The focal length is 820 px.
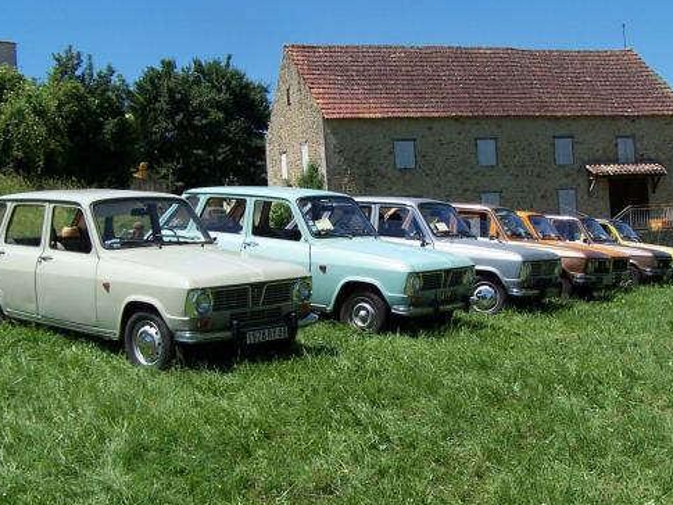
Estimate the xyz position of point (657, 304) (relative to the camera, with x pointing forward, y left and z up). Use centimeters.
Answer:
(1252, -496, -81)

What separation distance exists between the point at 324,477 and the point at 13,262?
5.10 meters

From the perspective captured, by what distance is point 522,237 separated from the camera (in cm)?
1412

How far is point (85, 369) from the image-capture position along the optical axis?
7.24m

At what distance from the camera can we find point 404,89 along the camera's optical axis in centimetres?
3387

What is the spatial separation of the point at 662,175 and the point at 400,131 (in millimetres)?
12244

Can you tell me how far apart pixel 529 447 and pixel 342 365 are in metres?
2.29

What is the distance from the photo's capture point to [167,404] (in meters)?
6.15

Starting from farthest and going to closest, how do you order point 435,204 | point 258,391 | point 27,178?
1. point 27,178
2. point 435,204
3. point 258,391

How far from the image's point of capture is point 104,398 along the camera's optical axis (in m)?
6.25

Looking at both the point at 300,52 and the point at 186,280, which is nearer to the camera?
the point at 186,280

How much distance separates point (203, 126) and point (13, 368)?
4061 cm

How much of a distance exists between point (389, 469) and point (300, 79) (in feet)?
97.7

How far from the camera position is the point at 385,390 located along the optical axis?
6.71 meters

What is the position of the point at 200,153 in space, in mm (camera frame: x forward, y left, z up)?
(46894, 7646, 5595)

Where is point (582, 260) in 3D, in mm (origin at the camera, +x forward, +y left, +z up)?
(13434, -4060, -126)

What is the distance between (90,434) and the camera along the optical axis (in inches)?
218

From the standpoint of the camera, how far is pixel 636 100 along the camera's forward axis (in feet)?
119

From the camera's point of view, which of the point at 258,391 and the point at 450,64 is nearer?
the point at 258,391

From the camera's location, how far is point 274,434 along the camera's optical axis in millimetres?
5682

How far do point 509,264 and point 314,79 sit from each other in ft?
74.8

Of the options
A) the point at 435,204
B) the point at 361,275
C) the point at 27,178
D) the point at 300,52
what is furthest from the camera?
the point at 300,52

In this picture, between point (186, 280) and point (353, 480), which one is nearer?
point (353, 480)
